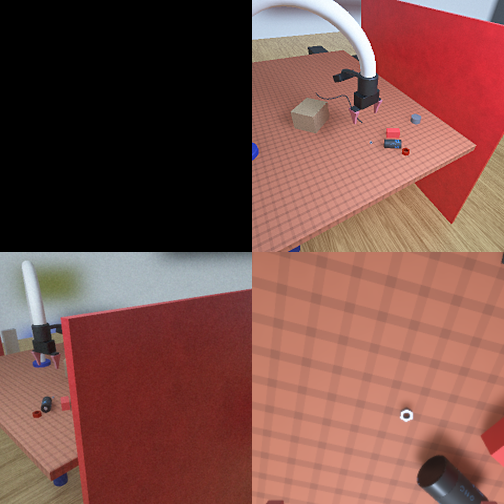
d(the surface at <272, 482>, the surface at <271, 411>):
76 millimetres.
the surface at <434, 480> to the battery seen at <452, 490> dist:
17 millimetres.
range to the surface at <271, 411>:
246 millimetres.
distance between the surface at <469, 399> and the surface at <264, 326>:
167 millimetres.
